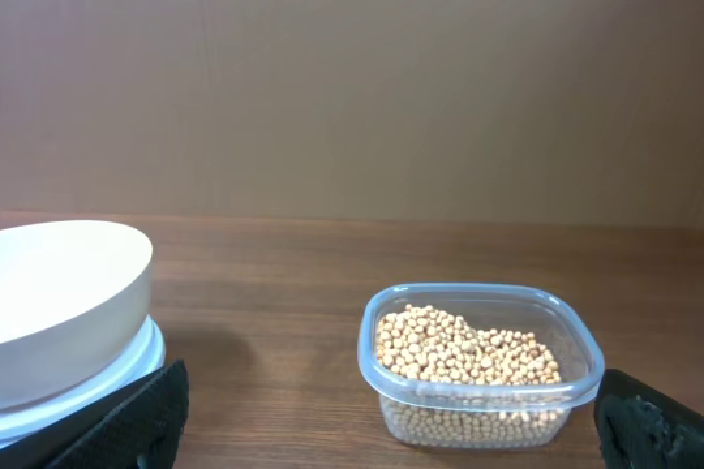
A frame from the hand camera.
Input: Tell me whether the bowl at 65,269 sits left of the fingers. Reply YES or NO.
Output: YES
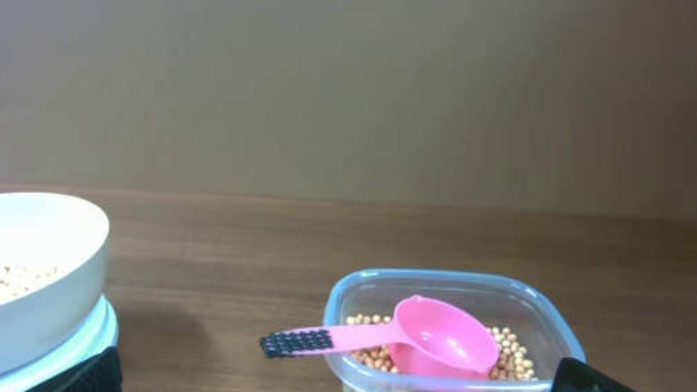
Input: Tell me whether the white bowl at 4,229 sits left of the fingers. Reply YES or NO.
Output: YES
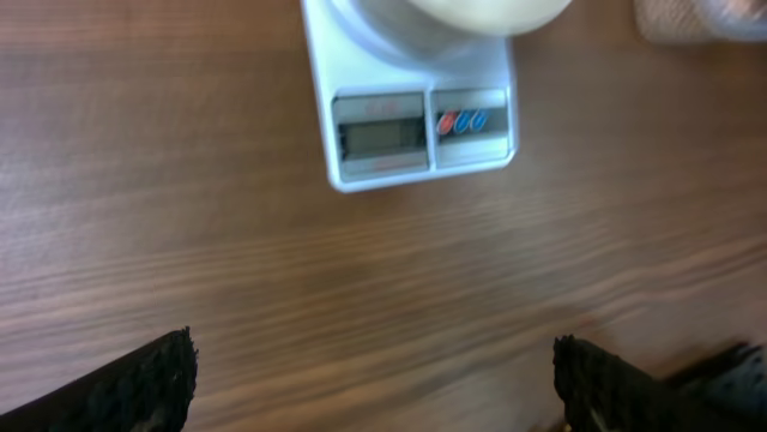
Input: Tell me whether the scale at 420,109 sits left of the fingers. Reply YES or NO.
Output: NO
